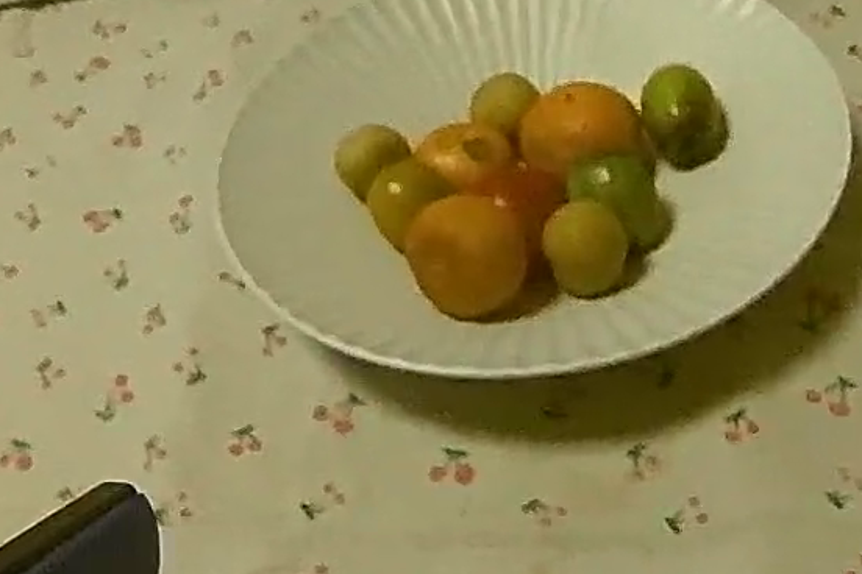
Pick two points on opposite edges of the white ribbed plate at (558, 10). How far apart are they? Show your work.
Actual span ≈ 21.1 cm
Edges: (218, 196), (850, 128)
Apparent span = √((850 - 218)² + (196 - 128)²) = 636 px
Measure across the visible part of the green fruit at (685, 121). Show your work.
Actual span ≈ 3.5 cm
Edges: (659, 68), (705, 160)
Apparent span = √((705 - 659)² + (160 - 68)²) = 103 px
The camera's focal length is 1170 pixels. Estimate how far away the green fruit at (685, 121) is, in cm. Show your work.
Depth = focal length × actual span / apparent span = 1170 × 3.5 / 103 = 39.8 cm
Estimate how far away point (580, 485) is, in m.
0.333
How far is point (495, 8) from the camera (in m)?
0.457
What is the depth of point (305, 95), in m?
0.426
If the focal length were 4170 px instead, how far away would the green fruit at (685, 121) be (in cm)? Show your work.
Depth = focal length × actual span / apparent span = 4170 × 3.5 / 103 = 141.7 cm
